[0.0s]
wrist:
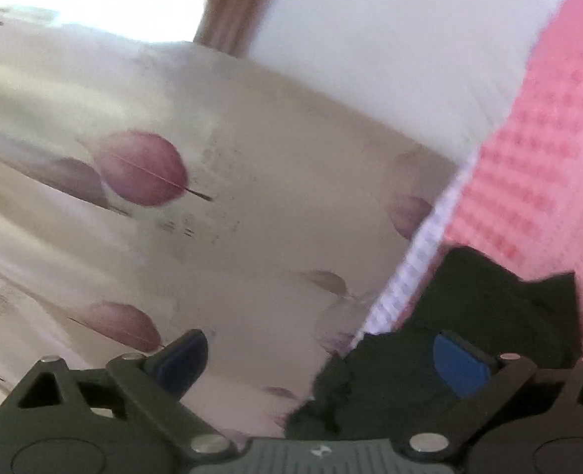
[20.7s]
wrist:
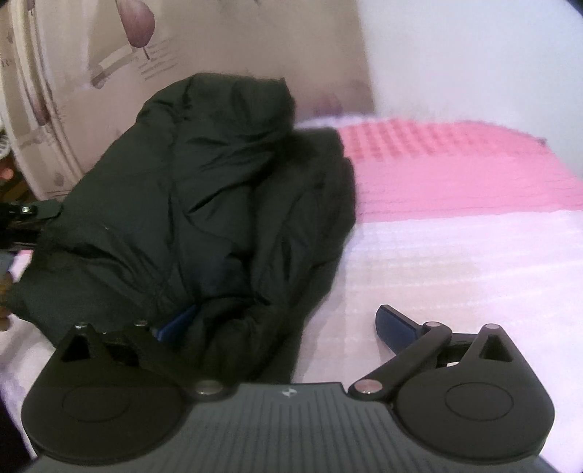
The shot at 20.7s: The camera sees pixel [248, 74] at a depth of 43 cm.
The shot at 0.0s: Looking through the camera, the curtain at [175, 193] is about 44 cm away.
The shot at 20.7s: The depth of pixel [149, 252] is 15 cm.
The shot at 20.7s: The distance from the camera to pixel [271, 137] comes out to 18 cm.
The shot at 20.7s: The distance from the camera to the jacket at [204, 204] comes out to 16 cm.
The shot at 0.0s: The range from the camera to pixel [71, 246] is 51 cm.
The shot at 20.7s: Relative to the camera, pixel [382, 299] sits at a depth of 16 cm.
